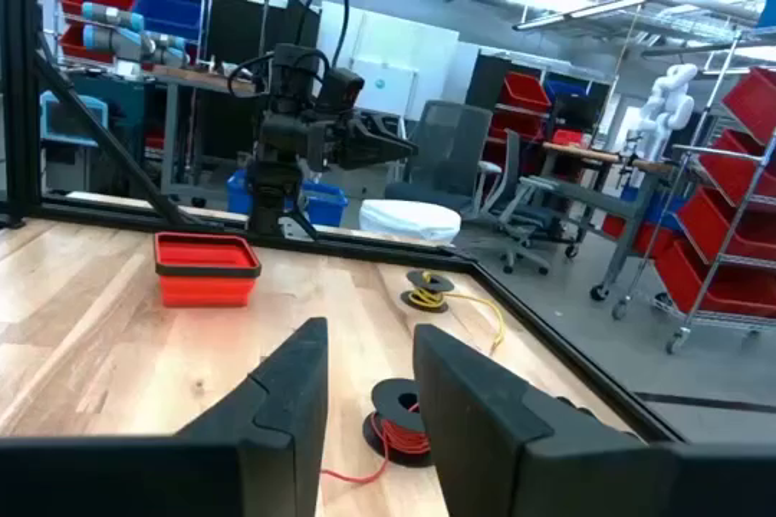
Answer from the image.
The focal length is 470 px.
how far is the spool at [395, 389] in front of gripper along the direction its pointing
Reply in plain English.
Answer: Approx. 0.222m.
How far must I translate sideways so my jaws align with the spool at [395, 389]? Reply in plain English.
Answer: My estimate is 0.042m to the right.
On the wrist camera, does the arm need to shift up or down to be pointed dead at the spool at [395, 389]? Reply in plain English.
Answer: Go down.
